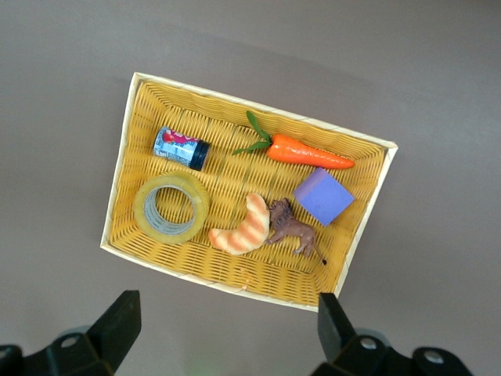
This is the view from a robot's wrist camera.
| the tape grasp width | 11 cm |
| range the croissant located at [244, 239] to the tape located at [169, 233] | 12 cm |
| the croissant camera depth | 49 cm |
